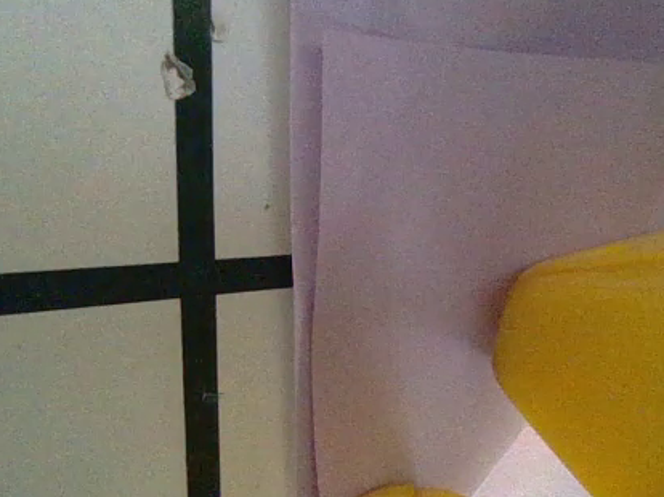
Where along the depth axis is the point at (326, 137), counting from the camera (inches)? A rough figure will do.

Roughly 3 inches.

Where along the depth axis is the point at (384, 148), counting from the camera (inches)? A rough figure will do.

Roughly 3 inches.

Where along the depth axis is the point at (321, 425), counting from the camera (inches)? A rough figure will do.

Roughly 3 inches.

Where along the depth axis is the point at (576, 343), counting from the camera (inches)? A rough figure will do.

Roughly 3 inches.

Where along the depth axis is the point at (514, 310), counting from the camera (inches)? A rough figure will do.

Roughly 3 inches.

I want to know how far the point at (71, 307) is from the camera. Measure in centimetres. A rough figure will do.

That's 7 centimetres.

